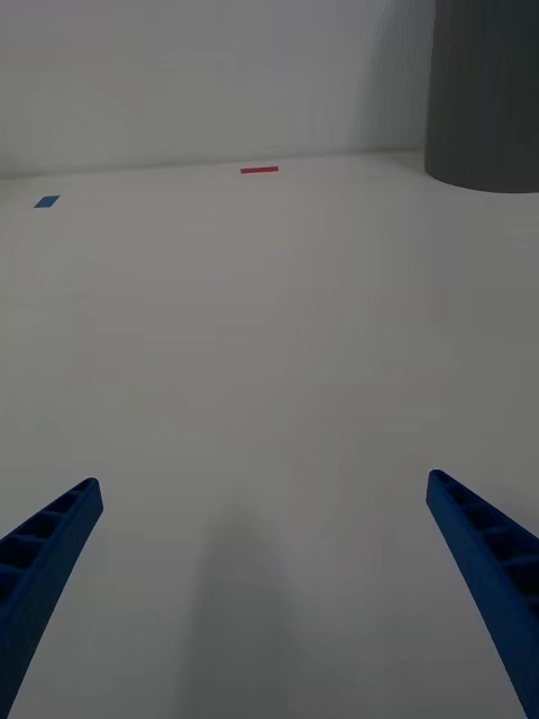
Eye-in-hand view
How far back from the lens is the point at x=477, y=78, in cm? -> about 39.8 cm
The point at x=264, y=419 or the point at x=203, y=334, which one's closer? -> the point at x=264, y=419
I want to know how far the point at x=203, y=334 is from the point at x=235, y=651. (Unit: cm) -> about 18.4 cm
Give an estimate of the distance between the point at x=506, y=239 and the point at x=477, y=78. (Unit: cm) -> about 16.2 cm
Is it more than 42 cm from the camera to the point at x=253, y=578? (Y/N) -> N
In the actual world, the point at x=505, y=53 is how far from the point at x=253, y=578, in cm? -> about 45.3 cm
